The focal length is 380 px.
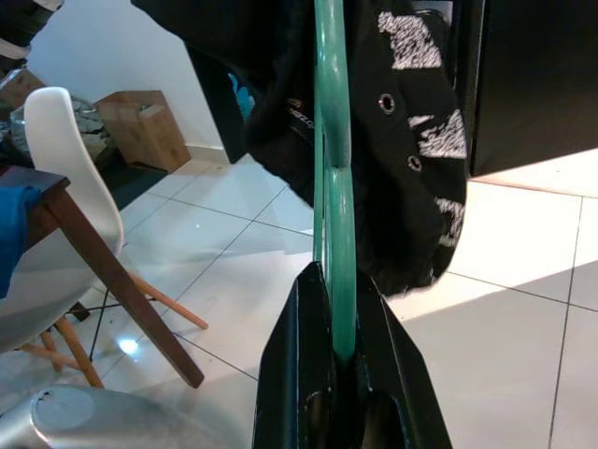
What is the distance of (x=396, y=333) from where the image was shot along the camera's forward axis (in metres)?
0.075

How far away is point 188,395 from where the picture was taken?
1.064 m

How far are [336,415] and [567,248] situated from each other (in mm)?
1195

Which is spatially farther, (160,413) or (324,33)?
(160,413)

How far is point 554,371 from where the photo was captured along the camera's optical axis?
804 millimetres

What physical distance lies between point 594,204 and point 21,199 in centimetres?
141.7

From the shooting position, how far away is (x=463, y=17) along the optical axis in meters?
1.033

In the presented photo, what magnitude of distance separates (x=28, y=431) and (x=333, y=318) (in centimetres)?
41.3

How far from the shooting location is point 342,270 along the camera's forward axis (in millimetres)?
69

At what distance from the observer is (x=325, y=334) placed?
72mm

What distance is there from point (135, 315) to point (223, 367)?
1.130 ft

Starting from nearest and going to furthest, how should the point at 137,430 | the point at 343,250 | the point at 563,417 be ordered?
1. the point at 343,250
2. the point at 137,430
3. the point at 563,417

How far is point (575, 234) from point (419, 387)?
123.4 cm

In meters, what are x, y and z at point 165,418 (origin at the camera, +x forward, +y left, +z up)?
(0.432, 0.154, -0.236)

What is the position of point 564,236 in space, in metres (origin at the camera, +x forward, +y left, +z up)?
(1.051, -0.748, -0.062)

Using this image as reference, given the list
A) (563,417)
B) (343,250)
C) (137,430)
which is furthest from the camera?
(563,417)

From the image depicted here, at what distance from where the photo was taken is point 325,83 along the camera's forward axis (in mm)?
69

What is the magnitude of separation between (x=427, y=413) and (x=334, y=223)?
36 millimetres

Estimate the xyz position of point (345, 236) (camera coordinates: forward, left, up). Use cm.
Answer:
(7.1, -0.9, -0.4)

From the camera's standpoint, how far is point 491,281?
0.999 metres

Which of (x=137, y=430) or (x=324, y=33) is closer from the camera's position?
(x=324, y=33)

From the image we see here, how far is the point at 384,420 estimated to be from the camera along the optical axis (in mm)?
63

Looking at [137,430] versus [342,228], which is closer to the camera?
[342,228]
